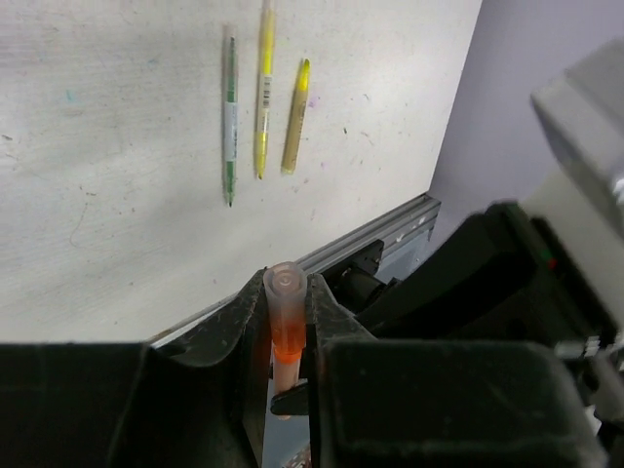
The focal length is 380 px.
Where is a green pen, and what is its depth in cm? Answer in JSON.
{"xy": [230, 121], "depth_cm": 30.2}
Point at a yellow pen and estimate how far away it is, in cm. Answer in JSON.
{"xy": [299, 97], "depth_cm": 34.9}
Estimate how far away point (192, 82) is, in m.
0.273
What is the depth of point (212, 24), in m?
0.263
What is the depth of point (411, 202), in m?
0.680
